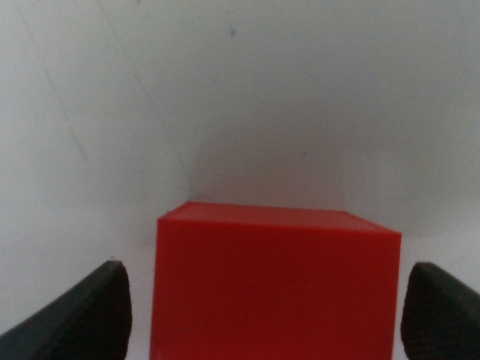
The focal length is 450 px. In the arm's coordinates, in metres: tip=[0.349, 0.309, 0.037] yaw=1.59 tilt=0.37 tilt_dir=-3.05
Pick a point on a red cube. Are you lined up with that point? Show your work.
Red cube: pixel (276, 285)
Going straight down, the gripper lands at: (265, 299)
Error right in the picture: about 0.002 m
Error up in the picture: about 0.008 m
Picture right, in the arm's axes = (cos(yaw), sin(yaw)) = (cos(1.59), sin(1.59)) = (-0.019, 1.000)
Picture up, in the arm's axes = (-sin(yaw), cos(yaw)) = (-1.000, -0.019)
Move = error right * picture right + error up * picture up = 0.002 * (-0.019, 1.000) + 0.008 * (-1.000, -0.019) = (-0.008, 0.002) m
New position = tip + move = (0.349, 0.309) + (-0.008, 0.002) = (0.341, 0.311) m
Length of the move = sqrt((-0.008)^2 + 0.002^2) = 0.008 m
Lined up (within 0.02 m)? 0.008 < 0.02, so yes
